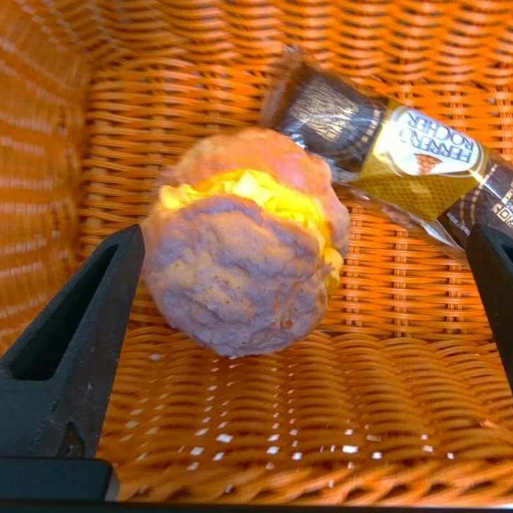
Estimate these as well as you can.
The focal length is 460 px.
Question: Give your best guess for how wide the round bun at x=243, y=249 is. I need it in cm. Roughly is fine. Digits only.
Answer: 7

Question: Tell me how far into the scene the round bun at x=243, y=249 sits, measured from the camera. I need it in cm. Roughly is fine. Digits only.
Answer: 15

